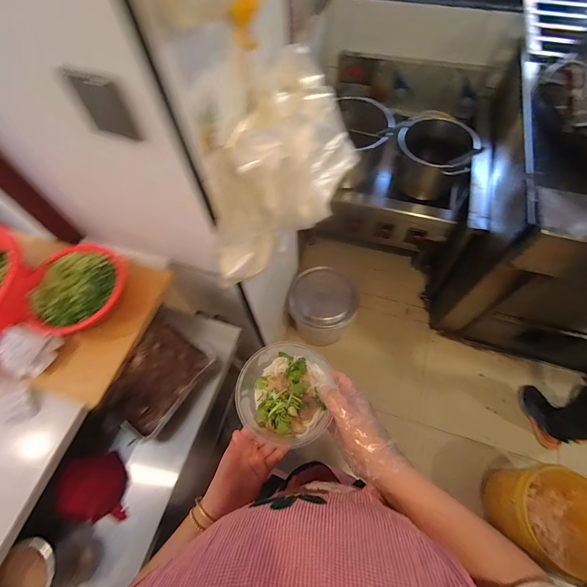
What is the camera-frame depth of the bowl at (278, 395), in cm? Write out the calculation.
Edges: (284, 341), (284, 447)
True span parallel to the image plane ≈ 16.0 cm
Span in pixels = 447 − 341 = 106 px
Focal length ≈ 310 px
Depth = focal length × true span ÷ span in pixels = 310 × 16.0 ÷ 106 = 46.8 cm
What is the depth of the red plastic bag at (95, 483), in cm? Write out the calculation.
Edges: (56, 485), (127, 485)
True span parallel to the image plane ≈ 14.2 cm
Span in pixels = 127 − 56 = 71 px
Depth = focal length × true span ÷ span in pixels = 310 × 14.2 ÷ 71 = 62.0 cm
